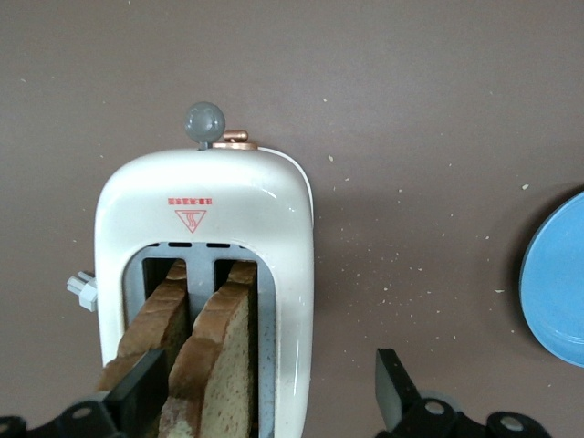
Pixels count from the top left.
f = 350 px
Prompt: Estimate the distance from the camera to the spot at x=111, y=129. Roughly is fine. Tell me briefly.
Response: The spot at x=111, y=129 sits about 14 inches away.

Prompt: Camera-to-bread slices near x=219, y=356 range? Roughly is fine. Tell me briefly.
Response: 6 inches or so.

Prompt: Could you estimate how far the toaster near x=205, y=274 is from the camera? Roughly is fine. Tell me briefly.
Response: Close to 8 inches.

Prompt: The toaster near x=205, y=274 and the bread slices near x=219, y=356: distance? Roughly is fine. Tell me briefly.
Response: ~2 inches

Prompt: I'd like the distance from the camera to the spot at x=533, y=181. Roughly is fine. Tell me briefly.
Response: 14 inches, roughly.

